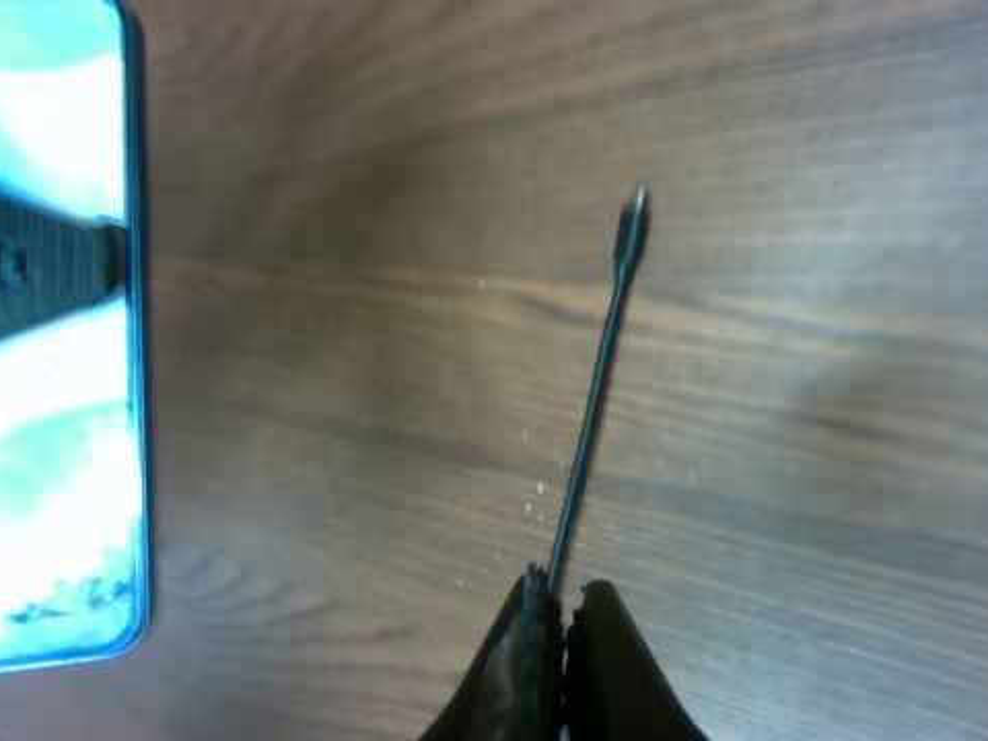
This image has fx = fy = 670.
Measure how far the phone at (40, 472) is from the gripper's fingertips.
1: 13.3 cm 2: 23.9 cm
1
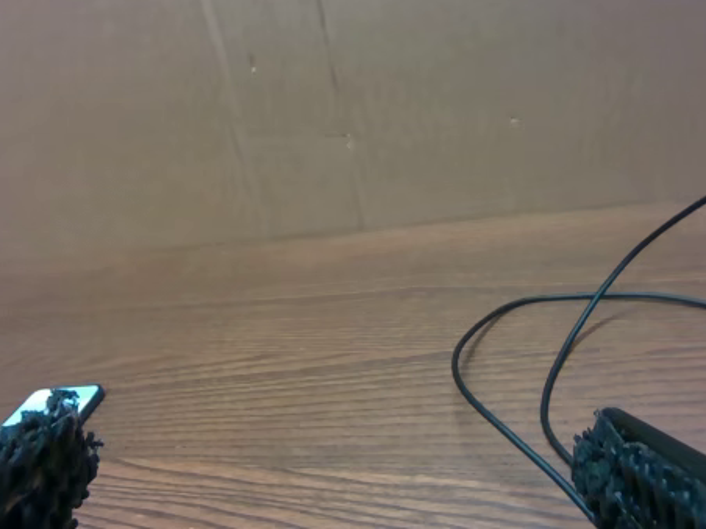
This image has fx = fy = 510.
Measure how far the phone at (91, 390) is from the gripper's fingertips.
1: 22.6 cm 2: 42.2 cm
2
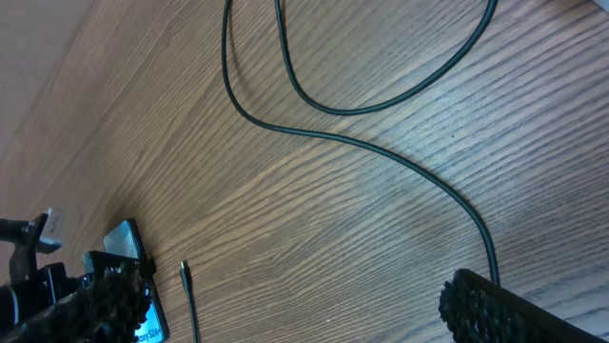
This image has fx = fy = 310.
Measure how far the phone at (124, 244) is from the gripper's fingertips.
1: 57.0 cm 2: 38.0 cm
2
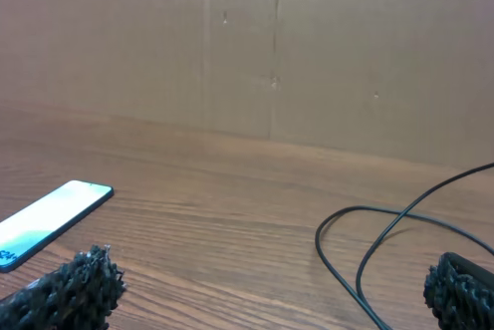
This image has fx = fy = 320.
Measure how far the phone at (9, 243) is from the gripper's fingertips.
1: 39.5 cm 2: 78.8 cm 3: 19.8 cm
1
